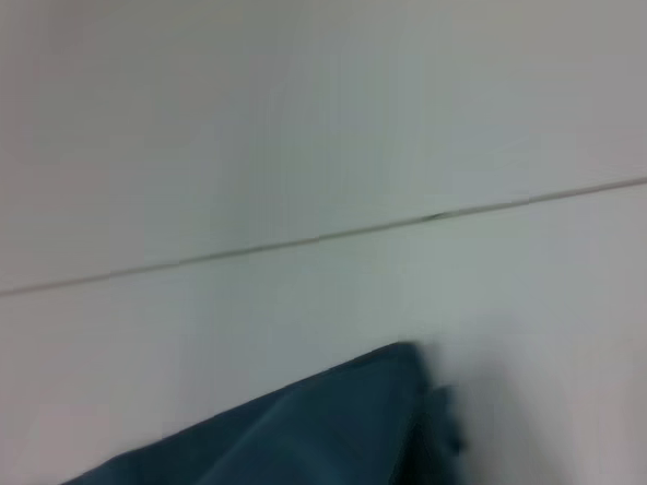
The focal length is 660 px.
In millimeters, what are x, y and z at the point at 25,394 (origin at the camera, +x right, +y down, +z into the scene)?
(-177, 91, 396)

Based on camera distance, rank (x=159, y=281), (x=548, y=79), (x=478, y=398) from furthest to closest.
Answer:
(x=159, y=281)
(x=548, y=79)
(x=478, y=398)

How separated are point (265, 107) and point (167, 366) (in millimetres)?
180

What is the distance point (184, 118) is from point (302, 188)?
135 millimetres

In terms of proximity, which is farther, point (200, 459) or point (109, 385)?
point (109, 385)

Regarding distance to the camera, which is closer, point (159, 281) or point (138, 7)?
point (159, 281)

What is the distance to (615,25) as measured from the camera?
13.49 inches

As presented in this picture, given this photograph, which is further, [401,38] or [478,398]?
[401,38]

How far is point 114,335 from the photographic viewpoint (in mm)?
388

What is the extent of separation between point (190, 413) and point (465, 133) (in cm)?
20.2

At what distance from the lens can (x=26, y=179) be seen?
0.52 metres

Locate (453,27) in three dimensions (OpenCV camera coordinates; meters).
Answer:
(0.077, -0.127, 0.396)

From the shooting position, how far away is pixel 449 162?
0.34 m

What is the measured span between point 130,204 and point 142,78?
0.13 m

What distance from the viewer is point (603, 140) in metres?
0.31

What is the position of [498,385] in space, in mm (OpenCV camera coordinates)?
(72, 59, 274)

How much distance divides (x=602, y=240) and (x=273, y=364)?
16.2 centimetres

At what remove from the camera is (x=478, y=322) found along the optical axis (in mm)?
292

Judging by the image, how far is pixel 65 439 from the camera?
36.3 cm

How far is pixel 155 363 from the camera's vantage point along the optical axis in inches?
14.29

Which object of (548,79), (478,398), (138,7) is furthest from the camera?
(138,7)

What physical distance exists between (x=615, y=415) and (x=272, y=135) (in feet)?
0.84

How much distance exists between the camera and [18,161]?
53.9cm
